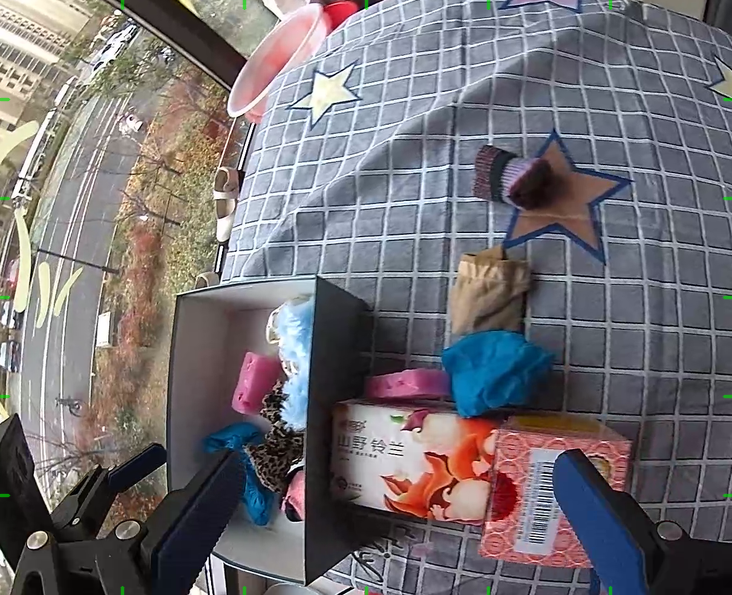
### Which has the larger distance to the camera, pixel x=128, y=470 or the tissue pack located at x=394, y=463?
tissue pack located at x=394, y=463

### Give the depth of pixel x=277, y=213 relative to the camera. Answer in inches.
19.3

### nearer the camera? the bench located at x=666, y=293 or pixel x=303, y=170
bench located at x=666, y=293

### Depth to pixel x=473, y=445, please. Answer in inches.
10.3

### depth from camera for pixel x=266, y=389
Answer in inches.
16.1

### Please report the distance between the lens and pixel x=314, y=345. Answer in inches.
12.3

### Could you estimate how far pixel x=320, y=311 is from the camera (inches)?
12.8

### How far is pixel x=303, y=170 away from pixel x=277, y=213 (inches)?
2.7

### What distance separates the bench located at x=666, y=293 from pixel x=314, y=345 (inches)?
13.1

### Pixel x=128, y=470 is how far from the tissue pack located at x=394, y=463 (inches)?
8.6

